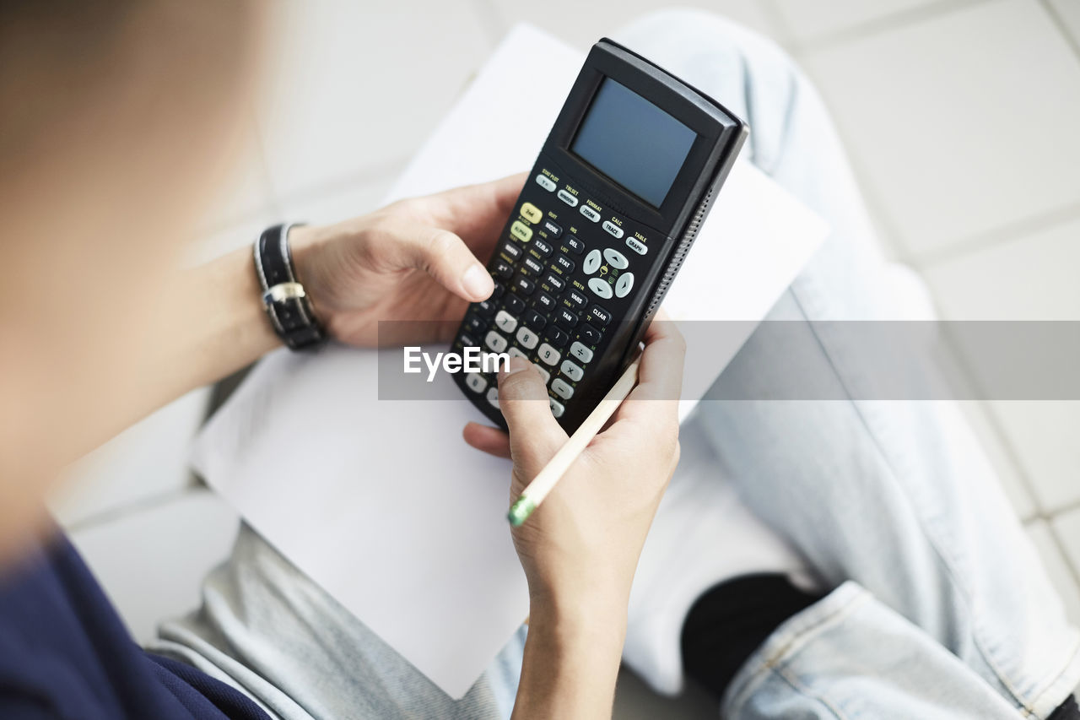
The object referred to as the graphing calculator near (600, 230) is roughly 17.4 centimetres long.
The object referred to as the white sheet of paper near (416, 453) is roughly 29.0 centimetres long.
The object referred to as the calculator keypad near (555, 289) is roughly 10.6 centimetres long.
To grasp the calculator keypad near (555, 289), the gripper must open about 6.3 centimetres.
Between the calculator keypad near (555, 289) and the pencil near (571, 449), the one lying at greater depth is the calculator keypad.
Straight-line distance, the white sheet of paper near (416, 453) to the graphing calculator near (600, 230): 14.1 centimetres.
